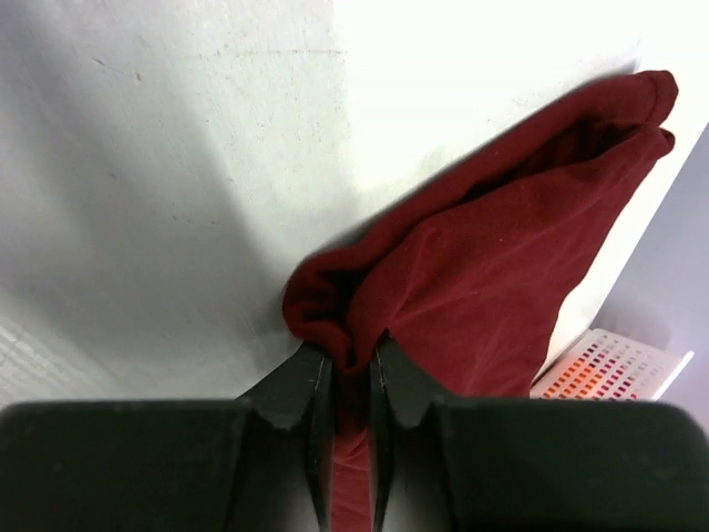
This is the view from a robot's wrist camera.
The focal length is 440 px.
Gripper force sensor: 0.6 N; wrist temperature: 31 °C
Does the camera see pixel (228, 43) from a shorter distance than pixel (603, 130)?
Yes.
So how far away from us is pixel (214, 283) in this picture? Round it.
4in.
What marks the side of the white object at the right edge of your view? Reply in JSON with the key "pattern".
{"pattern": "rows of small holes"}
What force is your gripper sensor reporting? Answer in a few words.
0.6 N
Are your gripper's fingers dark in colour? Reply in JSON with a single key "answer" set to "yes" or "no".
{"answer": "yes"}
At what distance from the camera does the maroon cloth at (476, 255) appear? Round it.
6in.
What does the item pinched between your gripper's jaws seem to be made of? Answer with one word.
Fabric
